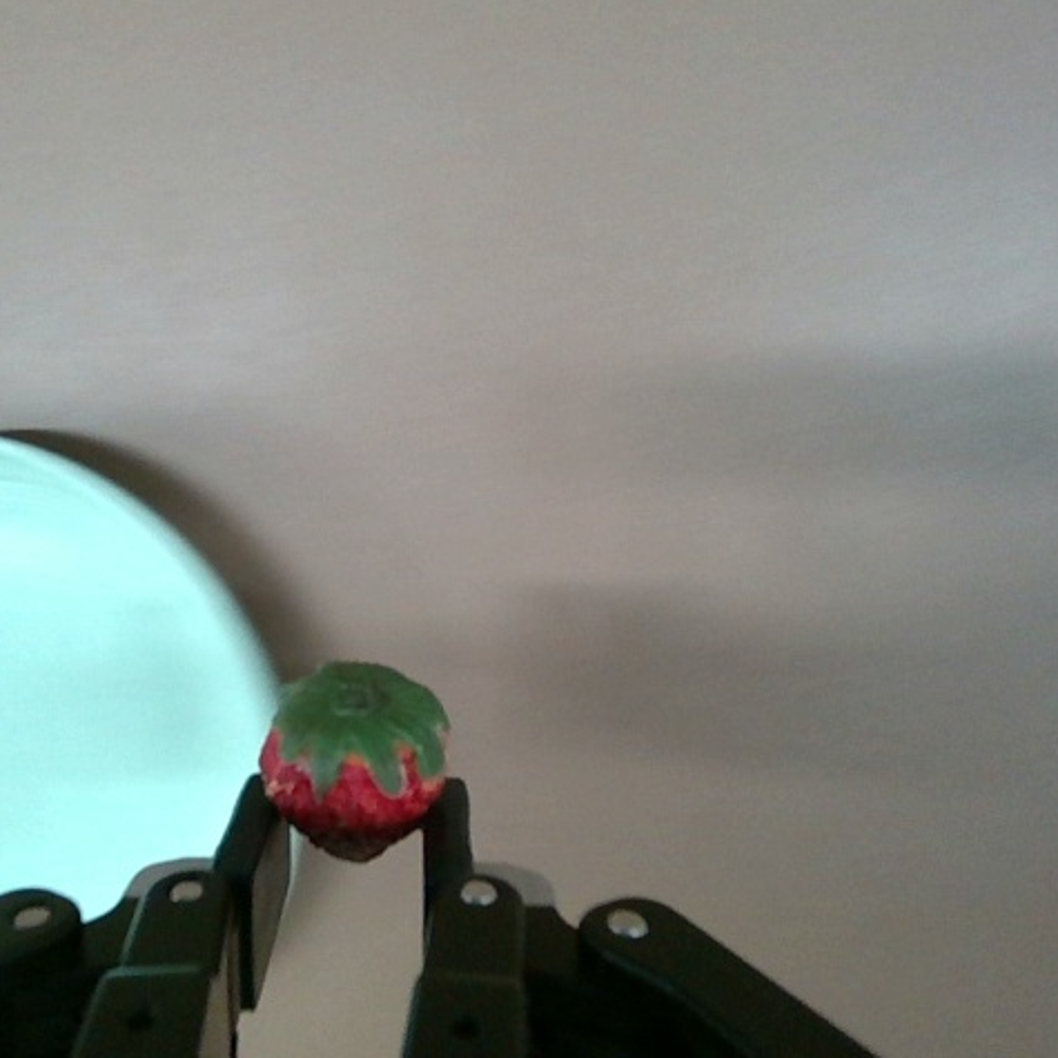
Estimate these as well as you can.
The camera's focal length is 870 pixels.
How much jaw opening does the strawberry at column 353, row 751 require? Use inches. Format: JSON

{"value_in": 1.2}

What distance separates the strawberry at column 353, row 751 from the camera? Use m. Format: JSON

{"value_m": 0.135}

